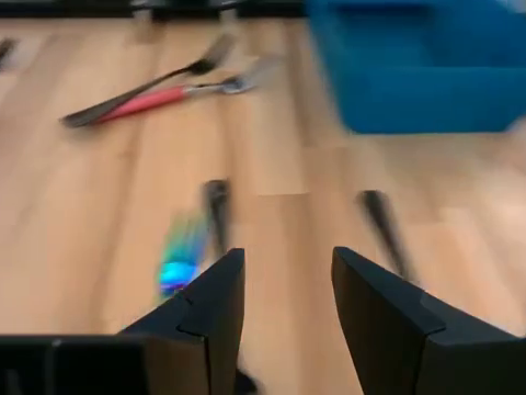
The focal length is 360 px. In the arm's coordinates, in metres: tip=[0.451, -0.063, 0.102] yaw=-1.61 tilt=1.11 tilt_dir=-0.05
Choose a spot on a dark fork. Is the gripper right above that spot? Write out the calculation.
Dark fork: pixel (84, 116)
Where the gripper would land: (273, 371)
Offset right in the image ≈ -0.158 m
Offset up in the image ≈ 0.197 m
Image right, in the arm's axes = (cos(yaw), sin(yaw)) = (cos(-1.61), sin(-1.61)) = (-0.039, -0.999)
Image up, in the arm's axes = (-sin(yaw), cos(yaw)) = (0.999, -0.039)
Move = offset right * image right + offset up * image up = -0.158 * (-0.039, -0.999) + 0.197 * (0.999, -0.039) = (0.203, 0.150) m
New position = tip + move = (0.451, -0.063) + (0.203, 0.150) = (0.654, 0.087) m
Length of the move = sqrt(0.203^2 + 0.150^2) = 0.252 m
Lined up (within 0.02 m)? 0.252 >= 0.02, so no
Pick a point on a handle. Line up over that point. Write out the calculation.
Handle: pixel (166, 97)
Where the gripper would land: (273, 371)
Offset right in the image ≈ -0.096 m
Offset up in the image ≈ 0.235 m
Image right, in the arm's axes = (cos(yaw), sin(yaw)) = (cos(-1.61), sin(-1.61)) = (-0.039, -0.999)
Image up, in the arm's axes = (-sin(yaw), cos(yaw)) = (0.999, -0.039)
Move = offset right * image right + offset up * image up = -0.096 * (-0.039, -0.999) + 0.235 * (0.999, -0.039) = (0.239, 0.087) m
New position = tip + move = (0.451, -0.063) + (0.239, 0.087) = (0.690, 0.024) m
Length of the move = sqrt(0.239^2 + 0.087^2) = 0.254 m
Lined up before moving (within 0.02 m)? 0.254 >= 0.02, so no
